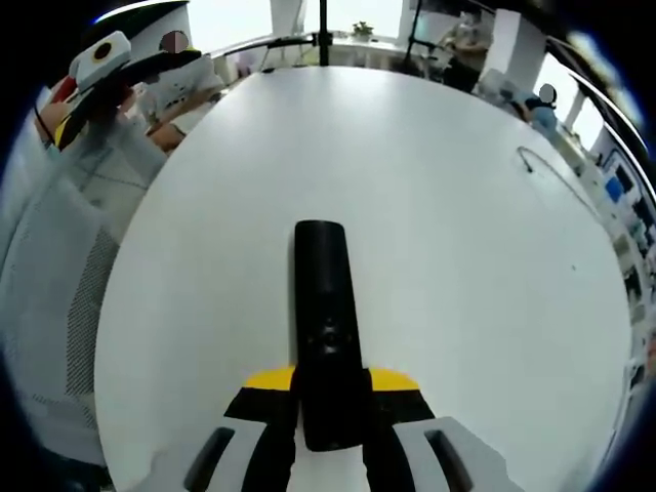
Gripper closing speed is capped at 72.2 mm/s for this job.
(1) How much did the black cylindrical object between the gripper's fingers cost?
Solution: The photo can't tell me what it cost.
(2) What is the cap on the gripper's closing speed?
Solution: 72.2 mm/s
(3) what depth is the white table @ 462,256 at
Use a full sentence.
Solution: The camera sees the white table @ 462,256 at a depth of 16.0 centimetres.
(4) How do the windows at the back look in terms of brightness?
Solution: Very bright and overexposed
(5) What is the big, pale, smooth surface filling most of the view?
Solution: A white tabletop
